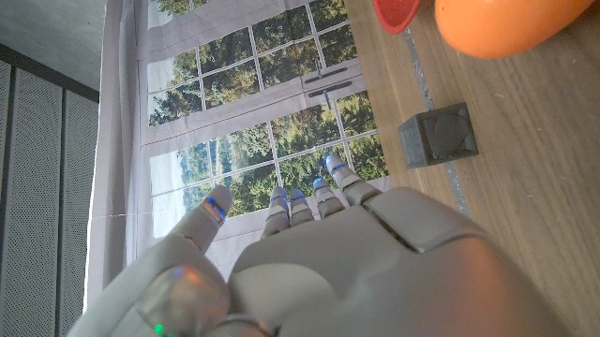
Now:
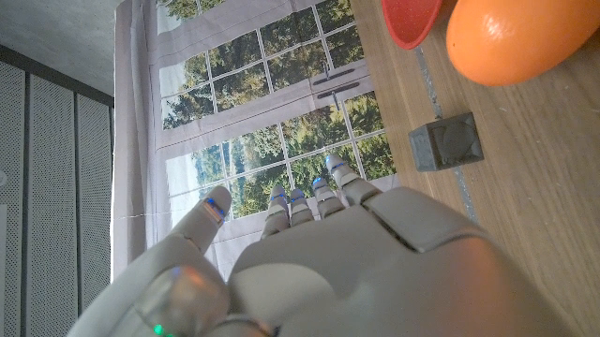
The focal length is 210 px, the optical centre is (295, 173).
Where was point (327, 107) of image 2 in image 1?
[318, 106]
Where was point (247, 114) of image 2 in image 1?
[236, 112]
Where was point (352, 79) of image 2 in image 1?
[344, 78]
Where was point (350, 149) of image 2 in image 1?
[341, 149]
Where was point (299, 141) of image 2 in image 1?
[289, 141]
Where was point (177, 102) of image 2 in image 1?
[165, 98]
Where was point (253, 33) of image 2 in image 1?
[245, 30]
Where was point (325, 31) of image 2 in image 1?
[318, 29]
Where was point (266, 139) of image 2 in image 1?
[255, 138]
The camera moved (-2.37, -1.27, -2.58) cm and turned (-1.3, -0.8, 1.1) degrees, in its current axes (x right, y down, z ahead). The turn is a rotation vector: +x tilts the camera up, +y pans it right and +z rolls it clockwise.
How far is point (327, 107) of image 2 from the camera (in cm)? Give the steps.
In image 1: (318, 106)
Lens distortion: small
With the camera's turn undone = (318, 106) rotated by (1.3, 0.8, -1.1) degrees = (320, 100)
Disparity in x = 320 - 327 = -7 px, too small to triangulate
Depth by eye ~ 63.5 cm
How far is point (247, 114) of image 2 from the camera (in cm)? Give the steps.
In image 1: (236, 112)
Lens distortion: small
With the camera's turn undone = (236, 112) rotated by (1.3, 0.8, -1.1) degrees = (238, 108)
Disparity in x = 238 - 247 = -9 px, too small to triangulate
Depth by eye ~ 68.4 cm
